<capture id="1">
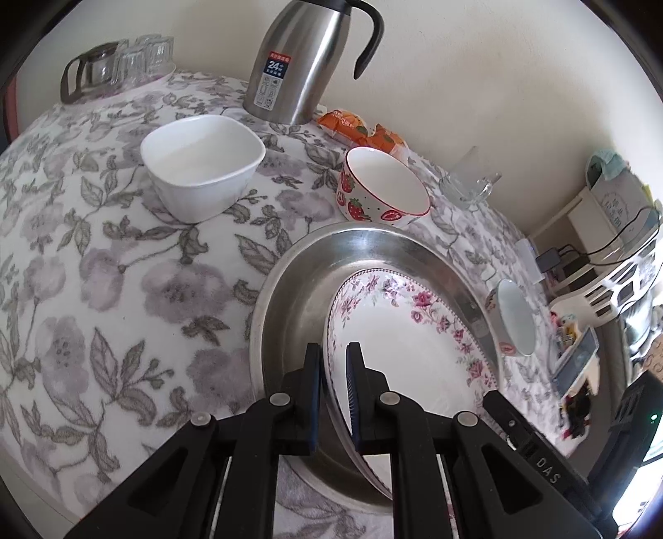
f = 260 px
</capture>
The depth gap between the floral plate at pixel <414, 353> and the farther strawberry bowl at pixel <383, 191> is 6.0 inches.
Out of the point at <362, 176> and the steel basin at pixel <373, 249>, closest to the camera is the steel basin at pixel <373, 249>.
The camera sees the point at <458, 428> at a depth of 2.4 inches.
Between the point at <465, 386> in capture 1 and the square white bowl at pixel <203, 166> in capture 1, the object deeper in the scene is the square white bowl at pixel <203, 166> in capture 1.
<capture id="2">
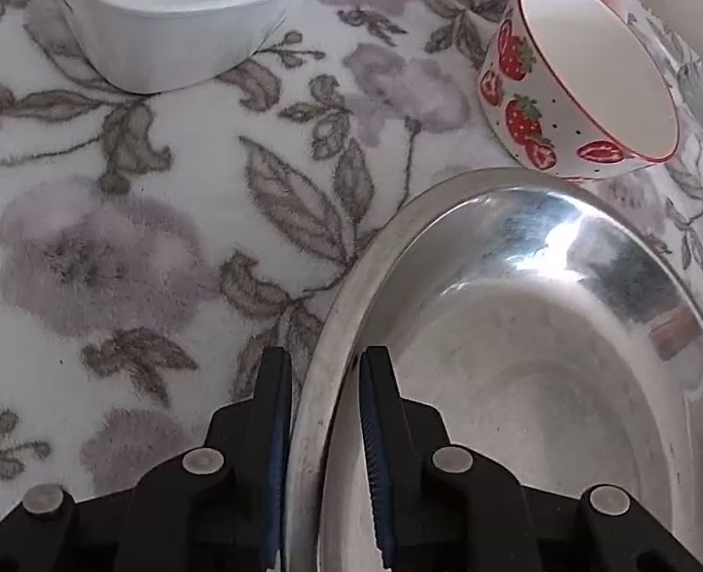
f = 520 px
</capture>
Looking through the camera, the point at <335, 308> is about 4.7 inches away.
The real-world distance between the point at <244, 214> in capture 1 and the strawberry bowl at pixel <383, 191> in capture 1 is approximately 7.4 inches.
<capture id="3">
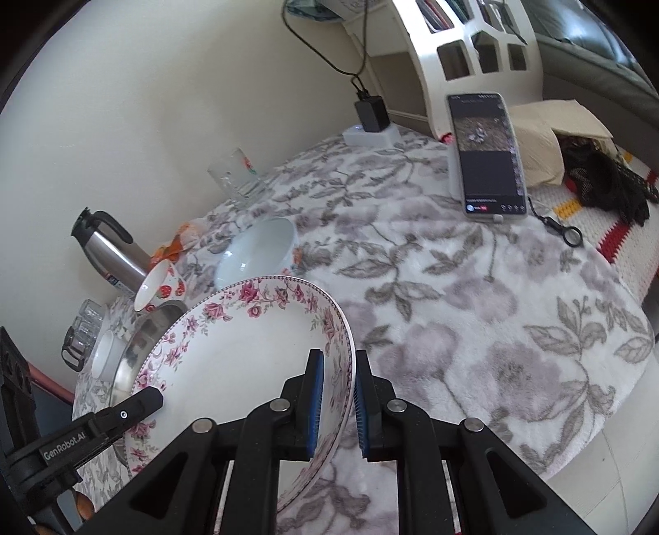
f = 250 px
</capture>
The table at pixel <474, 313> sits 7.3 inches from the camera.
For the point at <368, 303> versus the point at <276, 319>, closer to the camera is the point at <276, 319>.
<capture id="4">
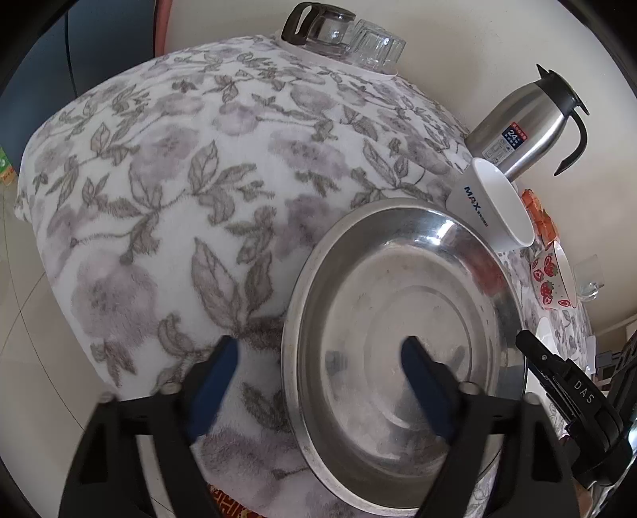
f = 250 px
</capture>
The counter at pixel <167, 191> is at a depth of 5.8 inches.
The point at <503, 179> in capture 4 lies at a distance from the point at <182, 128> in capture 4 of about 14.1 inches.
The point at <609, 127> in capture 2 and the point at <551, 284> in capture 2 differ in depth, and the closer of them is the point at <551, 284> in capture 2.
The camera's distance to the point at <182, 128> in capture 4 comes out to 6.7 inches.
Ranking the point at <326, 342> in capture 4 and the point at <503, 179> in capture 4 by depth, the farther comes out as the point at <503, 179> in capture 4.
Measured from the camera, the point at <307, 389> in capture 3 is 3.5 inches away.
